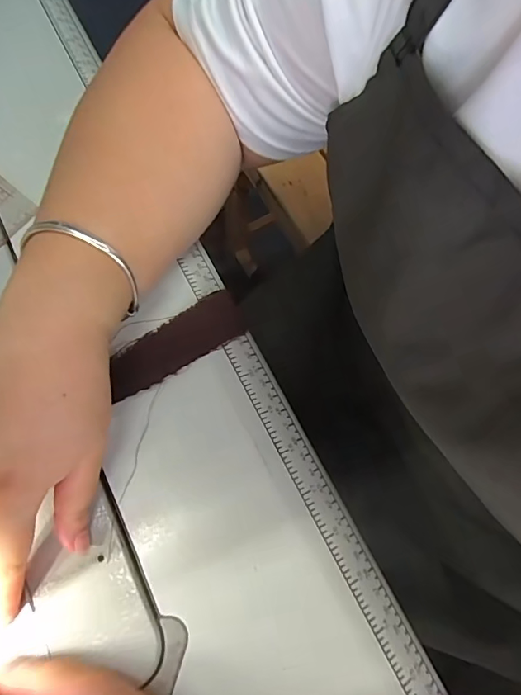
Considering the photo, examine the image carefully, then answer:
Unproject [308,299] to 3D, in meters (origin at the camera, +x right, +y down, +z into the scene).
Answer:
(0.039, -0.041, 0.422)

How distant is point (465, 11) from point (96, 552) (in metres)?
0.295

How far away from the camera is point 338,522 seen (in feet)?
0.902

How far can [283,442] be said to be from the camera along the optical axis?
0.929 ft

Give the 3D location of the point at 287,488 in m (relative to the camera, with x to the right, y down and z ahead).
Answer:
(0.014, 0.080, 0.270)

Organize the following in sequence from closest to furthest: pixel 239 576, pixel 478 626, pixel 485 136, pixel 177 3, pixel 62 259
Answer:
pixel 485 136
pixel 62 259
pixel 239 576
pixel 177 3
pixel 478 626

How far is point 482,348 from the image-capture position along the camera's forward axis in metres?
0.217

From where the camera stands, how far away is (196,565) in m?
0.248

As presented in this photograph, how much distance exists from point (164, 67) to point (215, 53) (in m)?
0.029

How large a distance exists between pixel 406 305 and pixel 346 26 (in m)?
0.126

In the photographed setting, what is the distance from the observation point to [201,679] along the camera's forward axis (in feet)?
0.763

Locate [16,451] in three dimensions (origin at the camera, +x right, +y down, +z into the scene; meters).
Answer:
(-0.106, 0.045, 0.197)

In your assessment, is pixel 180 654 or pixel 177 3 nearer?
pixel 180 654

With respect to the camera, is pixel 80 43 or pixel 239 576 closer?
pixel 239 576

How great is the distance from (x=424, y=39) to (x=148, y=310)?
19.1 cm

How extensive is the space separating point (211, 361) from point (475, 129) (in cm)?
17.1

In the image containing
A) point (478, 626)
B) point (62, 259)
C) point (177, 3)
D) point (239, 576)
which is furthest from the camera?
point (478, 626)

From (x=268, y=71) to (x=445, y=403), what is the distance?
0.643 feet

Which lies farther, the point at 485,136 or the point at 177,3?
the point at 177,3

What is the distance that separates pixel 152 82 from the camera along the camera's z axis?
26.4 cm

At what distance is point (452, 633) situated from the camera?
364 millimetres

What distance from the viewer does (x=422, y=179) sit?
21.2 cm

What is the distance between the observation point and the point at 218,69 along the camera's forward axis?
0.881 feet
